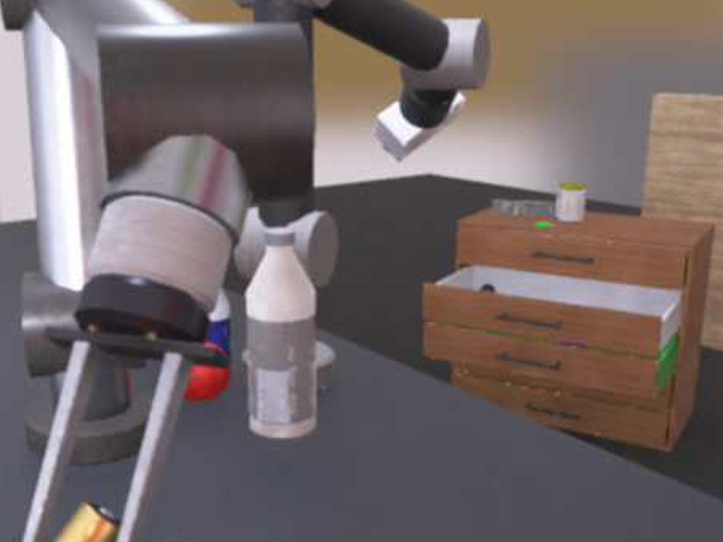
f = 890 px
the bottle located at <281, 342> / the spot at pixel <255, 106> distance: 0.440 m
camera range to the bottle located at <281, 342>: 0.877 m
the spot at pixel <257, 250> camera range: 0.991 m
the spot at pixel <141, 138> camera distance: 0.453 m
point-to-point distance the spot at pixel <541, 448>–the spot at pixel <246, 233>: 0.393 m
